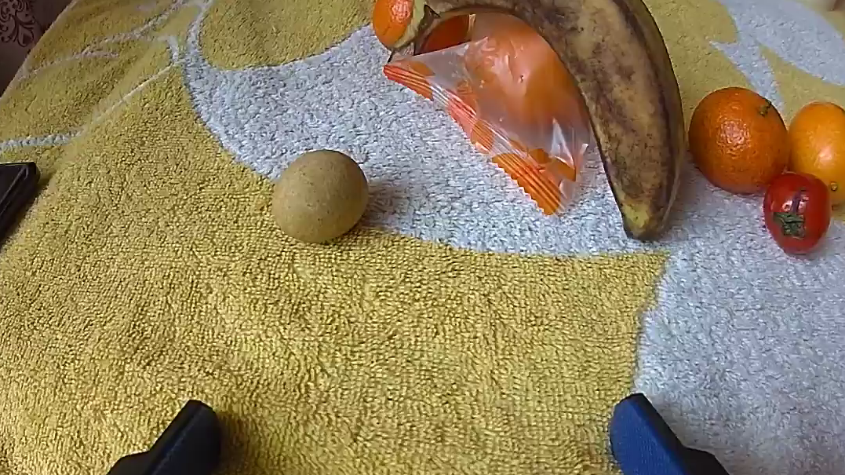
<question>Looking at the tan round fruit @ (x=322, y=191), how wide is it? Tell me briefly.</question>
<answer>2.8 cm wide.</answer>
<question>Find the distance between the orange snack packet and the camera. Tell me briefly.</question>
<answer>13.9 cm from the camera.</answer>
